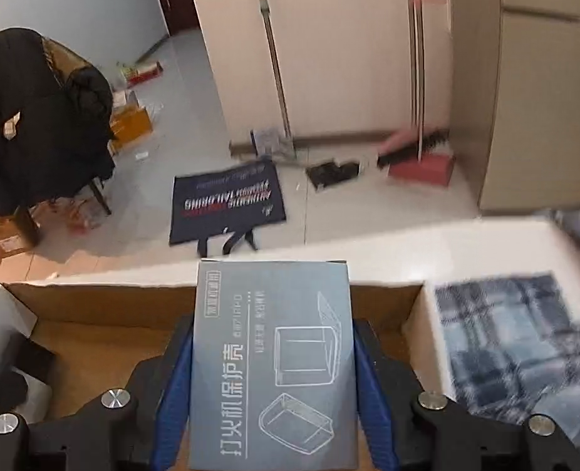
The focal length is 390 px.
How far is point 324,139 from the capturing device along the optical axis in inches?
62.39

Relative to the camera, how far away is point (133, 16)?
292.0cm

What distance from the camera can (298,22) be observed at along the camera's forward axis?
48.48 inches

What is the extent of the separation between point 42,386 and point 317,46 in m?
1.386

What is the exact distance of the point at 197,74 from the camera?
2541 millimetres

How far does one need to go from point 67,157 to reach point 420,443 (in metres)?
1.349

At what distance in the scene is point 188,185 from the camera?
1.573 metres

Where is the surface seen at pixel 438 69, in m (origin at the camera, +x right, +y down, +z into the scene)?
(0.574, -0.625, 1.294)

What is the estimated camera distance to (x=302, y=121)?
153.3 centimetres

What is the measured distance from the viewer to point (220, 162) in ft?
5.463

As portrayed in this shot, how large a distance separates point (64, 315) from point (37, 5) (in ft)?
8.507

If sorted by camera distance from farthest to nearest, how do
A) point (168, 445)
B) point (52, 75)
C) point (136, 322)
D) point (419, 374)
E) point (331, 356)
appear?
point (52, 75) > point (136, 322) > point (419, 374) > point (331, 356) > point (168, 445)

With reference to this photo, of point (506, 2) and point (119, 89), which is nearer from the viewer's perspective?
point (506, 2)

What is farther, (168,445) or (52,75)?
(52,75)

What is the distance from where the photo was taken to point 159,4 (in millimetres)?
3374

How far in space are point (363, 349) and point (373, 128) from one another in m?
1.541

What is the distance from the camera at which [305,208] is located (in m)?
1.371

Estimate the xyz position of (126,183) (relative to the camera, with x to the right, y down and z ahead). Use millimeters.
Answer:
(-762, -244, 1679)

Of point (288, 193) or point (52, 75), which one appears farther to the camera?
point (288, 193)

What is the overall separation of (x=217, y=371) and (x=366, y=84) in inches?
57.60

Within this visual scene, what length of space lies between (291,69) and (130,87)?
1837 millimetres

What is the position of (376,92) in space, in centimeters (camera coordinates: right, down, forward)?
(34.1, -55.6, 140.7)

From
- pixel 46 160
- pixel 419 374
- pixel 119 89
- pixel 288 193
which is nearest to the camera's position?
pixel 419 374
